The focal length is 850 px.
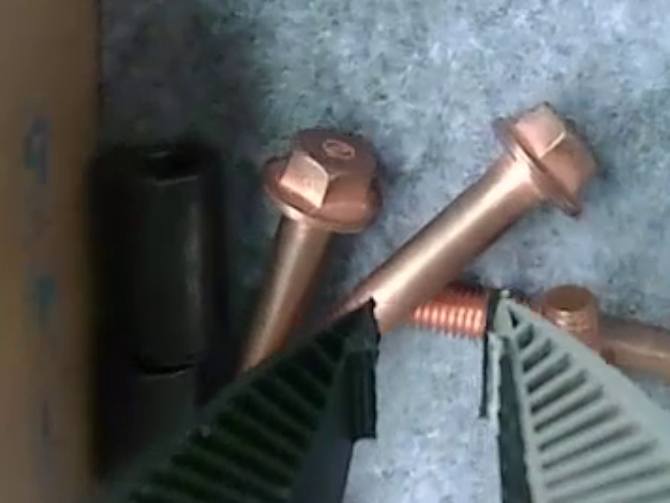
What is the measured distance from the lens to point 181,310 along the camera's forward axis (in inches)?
5.82

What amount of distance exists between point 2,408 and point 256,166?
54 mm

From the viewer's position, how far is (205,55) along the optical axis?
14.2 cm

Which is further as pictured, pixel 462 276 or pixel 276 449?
pixel 462 276

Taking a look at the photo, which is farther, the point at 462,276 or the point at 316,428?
the point at 462,276

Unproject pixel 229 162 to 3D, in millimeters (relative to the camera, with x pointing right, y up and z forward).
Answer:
(-18, 16, 150)

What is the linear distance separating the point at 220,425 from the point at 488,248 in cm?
6.6

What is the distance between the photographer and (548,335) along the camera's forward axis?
0.374ft

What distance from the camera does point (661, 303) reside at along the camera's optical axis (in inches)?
5.89

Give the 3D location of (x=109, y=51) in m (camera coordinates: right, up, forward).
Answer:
(-0.037, 0.033, 0.144)

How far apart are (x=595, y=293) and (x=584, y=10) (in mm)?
52

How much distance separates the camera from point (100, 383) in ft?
0.519

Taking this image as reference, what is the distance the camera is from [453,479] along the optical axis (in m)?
0.175

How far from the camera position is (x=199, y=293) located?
147 millimetres

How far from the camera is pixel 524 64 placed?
0.439ft

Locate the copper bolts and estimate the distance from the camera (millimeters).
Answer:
[445,237], 136 millimeters

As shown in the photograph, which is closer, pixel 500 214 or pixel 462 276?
pixel 500 214

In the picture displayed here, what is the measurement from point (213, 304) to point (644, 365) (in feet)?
0.249
